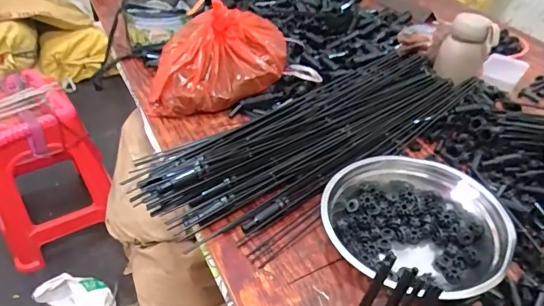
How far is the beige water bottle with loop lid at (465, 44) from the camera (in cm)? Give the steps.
Endpoints: (459, 13), (459, 84)
Real size ≈ 12.8 cm
Apparent size = 84 − 13 = 71 px
Focal length ≈ 440 px
Depth = focal length × real size ÷ apparent size = 440 × 12.8 ÷ 71 = 79.3 cm
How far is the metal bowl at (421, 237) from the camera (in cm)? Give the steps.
Endpoints: (321, 194), (513, 255)
Real size ≈ 25.1 cm
Apparent size = √((513 − 321)² + (255 − 194)²) = 201 px
Depth = focal length × real size ÷ apparent size = 440 × 25.1 ÷ 201 = 54.9 cm
